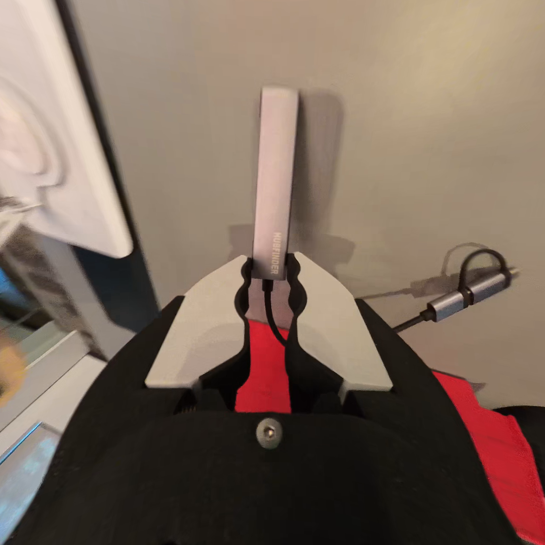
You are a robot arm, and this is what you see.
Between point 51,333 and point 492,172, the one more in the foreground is point 492,172.
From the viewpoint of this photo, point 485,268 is 14.9 cm away.
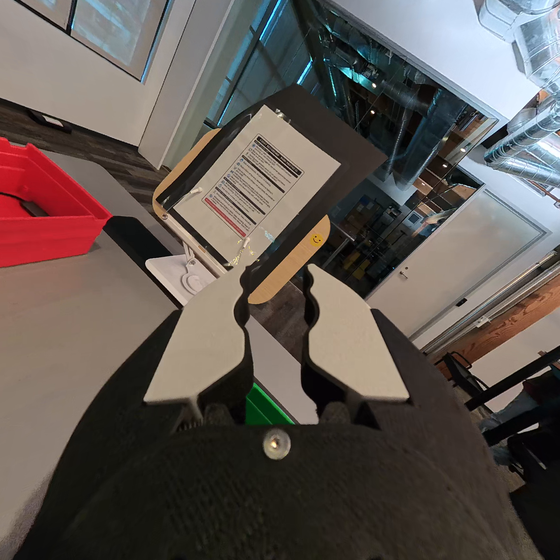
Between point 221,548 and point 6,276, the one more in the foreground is point 221,548.
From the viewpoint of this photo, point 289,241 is 45.6 cm away.
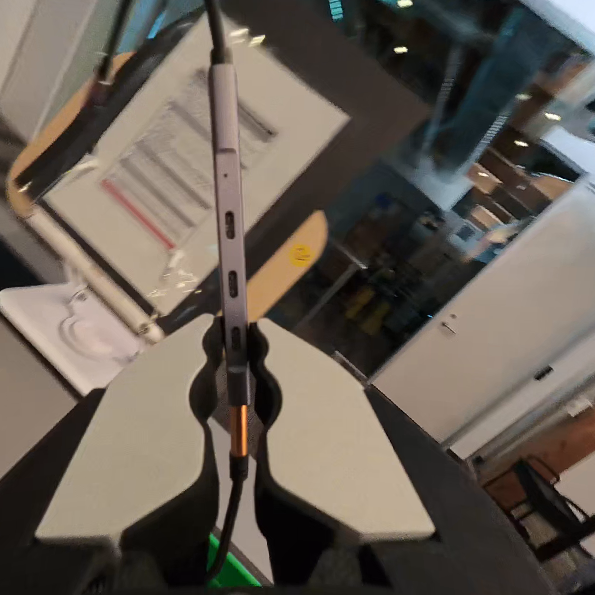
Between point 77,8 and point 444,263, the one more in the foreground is point 77,8.
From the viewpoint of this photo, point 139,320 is 40.0 cm away.
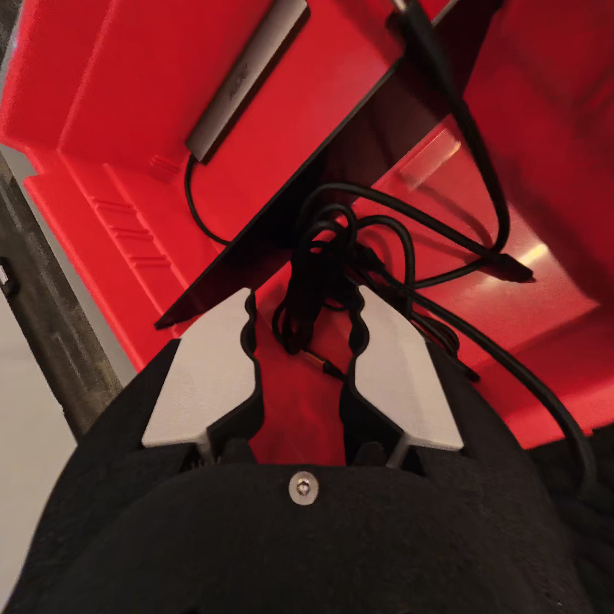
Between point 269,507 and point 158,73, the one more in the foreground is point 269,507.
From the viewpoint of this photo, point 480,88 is 11.8 cm away.
